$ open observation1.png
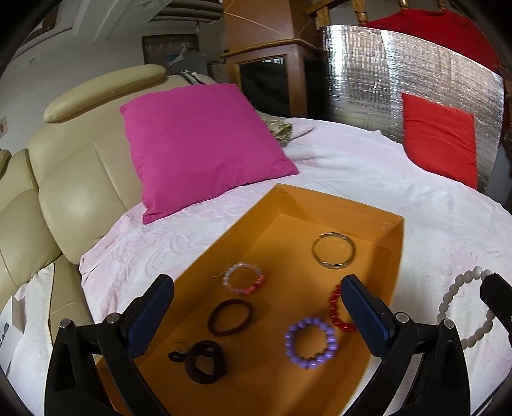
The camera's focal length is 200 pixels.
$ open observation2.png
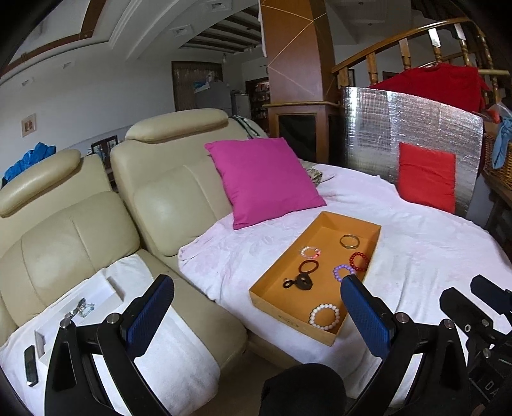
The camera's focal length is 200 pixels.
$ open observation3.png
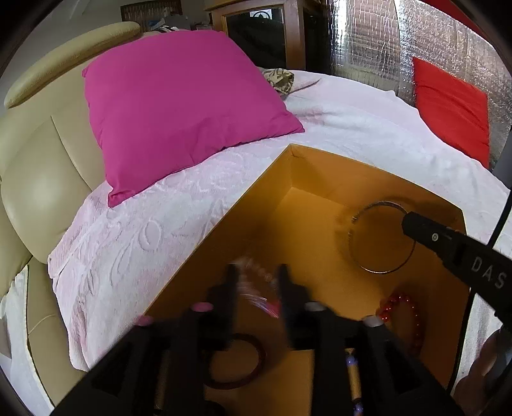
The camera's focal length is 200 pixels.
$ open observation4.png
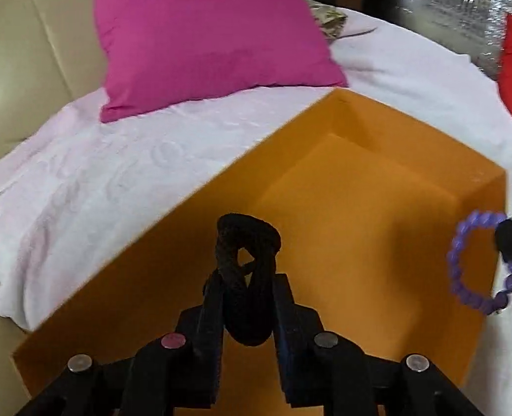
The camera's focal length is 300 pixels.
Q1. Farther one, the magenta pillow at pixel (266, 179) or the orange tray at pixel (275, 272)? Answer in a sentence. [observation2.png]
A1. The magenta pillow is farther.

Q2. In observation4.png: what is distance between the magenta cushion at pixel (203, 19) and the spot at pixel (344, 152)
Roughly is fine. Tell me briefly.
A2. approx 10 inches

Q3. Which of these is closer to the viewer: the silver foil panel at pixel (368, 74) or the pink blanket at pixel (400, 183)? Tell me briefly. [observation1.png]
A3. The pink blanket.

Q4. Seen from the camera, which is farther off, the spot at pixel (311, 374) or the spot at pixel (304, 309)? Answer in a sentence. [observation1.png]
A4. The spot at pixel (304, 309) is farther.

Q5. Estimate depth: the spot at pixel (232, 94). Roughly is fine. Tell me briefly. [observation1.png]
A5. Approximately 19 inches.

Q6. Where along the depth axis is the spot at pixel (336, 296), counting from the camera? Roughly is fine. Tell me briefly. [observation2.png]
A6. Approximately 15 inches.

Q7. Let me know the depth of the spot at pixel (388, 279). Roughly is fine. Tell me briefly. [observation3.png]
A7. 6 inches.

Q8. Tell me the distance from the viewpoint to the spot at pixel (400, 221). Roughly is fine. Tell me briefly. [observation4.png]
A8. Close to 10 inches.

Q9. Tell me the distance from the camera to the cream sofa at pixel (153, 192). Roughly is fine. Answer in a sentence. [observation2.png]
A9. It's roughly 25 inches from the lens.

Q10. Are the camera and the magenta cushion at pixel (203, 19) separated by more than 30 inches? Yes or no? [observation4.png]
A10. No

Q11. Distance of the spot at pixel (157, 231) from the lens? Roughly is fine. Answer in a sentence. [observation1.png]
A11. I'd estimate 14 inches.

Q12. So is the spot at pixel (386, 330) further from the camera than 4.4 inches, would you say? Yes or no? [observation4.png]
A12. Yes

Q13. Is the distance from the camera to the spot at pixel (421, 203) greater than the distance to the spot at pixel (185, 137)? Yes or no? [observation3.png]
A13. No

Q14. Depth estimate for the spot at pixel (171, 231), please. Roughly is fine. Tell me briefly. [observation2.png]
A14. Roughly 25 inches from the viewpoint.

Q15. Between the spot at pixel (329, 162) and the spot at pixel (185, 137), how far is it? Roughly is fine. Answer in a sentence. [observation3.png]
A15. It comes to 8 inches.

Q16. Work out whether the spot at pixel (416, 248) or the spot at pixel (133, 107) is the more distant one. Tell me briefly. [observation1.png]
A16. the spot at pixel (133, 107)

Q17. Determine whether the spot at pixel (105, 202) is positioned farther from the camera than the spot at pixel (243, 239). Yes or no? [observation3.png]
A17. Yes

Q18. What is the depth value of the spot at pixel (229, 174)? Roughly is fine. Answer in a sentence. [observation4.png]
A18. It's 8 inches away.

